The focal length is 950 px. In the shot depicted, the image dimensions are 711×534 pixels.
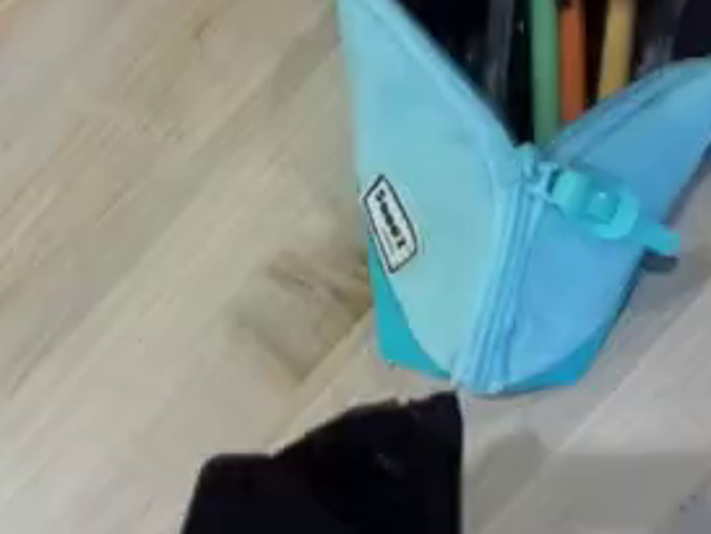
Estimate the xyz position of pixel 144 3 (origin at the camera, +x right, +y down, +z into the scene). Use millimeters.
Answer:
(-92, -116, 446)

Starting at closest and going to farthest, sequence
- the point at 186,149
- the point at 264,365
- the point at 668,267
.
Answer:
the point at 668,267
the point at 264,365
the point at 186,149

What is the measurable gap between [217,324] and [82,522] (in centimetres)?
9.6

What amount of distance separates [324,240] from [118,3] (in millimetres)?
153

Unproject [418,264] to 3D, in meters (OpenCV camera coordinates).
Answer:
(0.021, -0.001, 0.316)

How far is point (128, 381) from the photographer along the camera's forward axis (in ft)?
1.309

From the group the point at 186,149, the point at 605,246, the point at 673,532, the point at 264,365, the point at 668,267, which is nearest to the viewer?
the point at 605,246

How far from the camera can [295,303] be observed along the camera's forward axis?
0.387 meters

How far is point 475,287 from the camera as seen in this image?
286 millimetres

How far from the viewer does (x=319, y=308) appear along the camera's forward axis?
0.384 metres

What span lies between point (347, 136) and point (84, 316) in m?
0.134

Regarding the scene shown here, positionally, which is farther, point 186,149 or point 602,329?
point 186,149

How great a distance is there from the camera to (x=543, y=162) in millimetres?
273

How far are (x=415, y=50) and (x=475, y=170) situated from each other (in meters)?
0.040

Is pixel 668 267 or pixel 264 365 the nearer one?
pixel 668 267

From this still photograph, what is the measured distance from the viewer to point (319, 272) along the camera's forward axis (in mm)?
388

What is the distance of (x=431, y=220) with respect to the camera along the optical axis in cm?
30.5

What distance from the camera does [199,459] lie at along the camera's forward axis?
0.381 meters

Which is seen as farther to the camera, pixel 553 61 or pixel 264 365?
pixel 264 365

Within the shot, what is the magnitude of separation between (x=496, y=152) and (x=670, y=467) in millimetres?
138

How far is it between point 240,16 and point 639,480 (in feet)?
0.849

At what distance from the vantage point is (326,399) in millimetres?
372

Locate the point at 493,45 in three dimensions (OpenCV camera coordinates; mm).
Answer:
(50, -79, 346)
